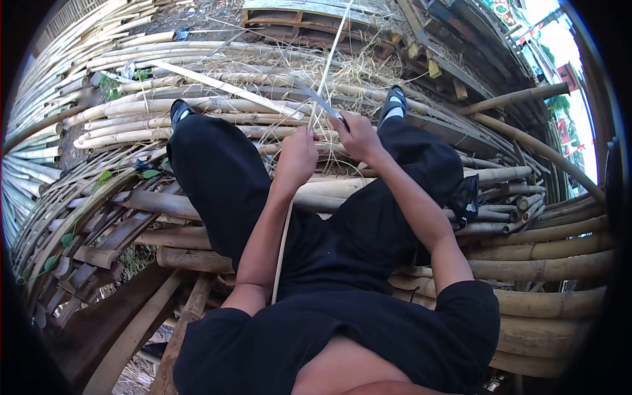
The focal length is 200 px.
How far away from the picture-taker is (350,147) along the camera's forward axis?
1.221ft

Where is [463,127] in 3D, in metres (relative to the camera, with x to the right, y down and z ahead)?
(0.921, -0.377, 0.929)

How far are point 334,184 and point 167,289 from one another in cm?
62.5

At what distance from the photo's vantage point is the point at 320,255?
387mm

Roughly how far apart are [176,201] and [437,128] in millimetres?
1116

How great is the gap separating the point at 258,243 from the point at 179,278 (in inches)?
17.39

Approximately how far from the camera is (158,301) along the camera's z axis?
0.375 metres

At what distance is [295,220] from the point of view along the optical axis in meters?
0.442

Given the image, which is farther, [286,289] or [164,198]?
[164,198]

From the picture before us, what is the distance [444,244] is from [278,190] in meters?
0.317

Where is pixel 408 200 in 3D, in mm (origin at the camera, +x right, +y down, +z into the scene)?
(183, 21, 355)

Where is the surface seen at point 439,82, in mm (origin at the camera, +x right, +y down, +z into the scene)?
(1040, -869, 1235)

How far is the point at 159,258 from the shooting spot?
45.0 cm

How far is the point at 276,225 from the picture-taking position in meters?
0.329

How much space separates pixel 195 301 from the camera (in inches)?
16.49

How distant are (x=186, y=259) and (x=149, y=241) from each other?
14.8 centimetres

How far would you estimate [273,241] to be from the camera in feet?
1.085

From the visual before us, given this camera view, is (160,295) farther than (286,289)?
Yes

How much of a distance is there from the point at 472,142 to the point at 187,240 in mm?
1481

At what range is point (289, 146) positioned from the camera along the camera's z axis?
0.331 metres
